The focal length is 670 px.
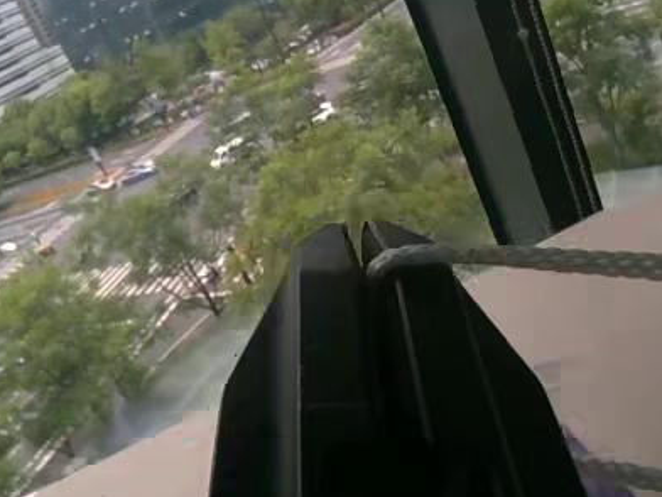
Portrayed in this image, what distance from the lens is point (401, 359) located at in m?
0.070

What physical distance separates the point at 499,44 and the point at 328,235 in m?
0.791

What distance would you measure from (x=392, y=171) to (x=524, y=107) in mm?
300

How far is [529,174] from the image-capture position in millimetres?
897

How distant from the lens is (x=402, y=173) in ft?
3.615

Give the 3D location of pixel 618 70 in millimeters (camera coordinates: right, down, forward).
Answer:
(440, -274, 1026)

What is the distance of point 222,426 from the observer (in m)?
0.067

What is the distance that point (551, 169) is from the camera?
88.1cm

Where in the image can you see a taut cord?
[595, 267]

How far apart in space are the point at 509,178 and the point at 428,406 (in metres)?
0.955

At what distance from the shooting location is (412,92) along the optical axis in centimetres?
105.6

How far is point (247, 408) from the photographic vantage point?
68mm

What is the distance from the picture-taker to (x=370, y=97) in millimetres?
1035

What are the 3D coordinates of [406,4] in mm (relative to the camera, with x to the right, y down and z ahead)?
(113, -368, 988)
